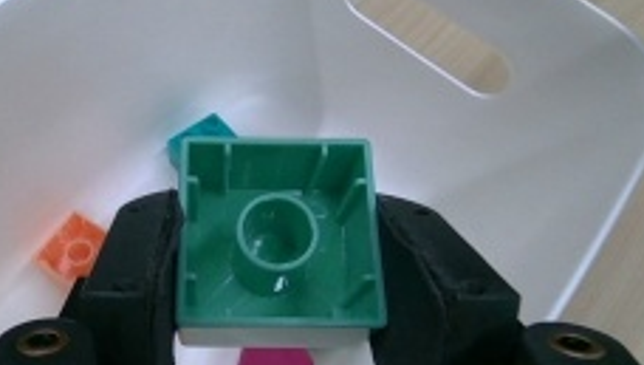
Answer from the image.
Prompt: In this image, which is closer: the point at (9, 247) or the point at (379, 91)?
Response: The point at (9, 247)

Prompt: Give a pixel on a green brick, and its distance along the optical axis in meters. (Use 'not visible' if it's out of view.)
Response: (275, 239), 0.094 meters

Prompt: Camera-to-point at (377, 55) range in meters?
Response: 0.297 meters

